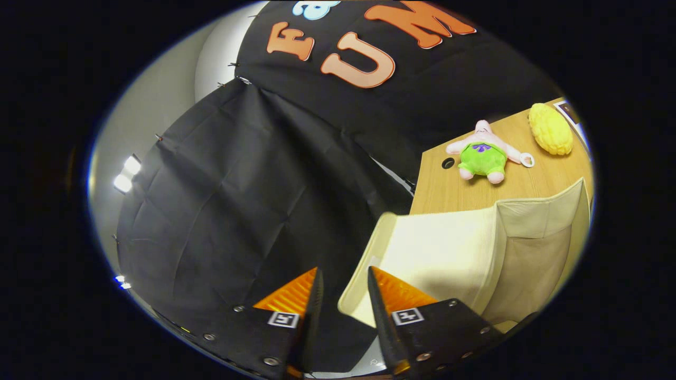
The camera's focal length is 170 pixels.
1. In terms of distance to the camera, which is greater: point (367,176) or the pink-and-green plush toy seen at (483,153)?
Point (367,176).
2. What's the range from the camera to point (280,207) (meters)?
It's roughly 0.72 meters from the lens.
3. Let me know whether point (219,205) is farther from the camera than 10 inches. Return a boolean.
True
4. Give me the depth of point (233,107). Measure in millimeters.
It's roughly 709 millimeters from the lens.
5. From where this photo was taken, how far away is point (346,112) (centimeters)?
Its depth is about 82 centimeters.
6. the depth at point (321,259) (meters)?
The camera is 0.74 meters from point (321,259).
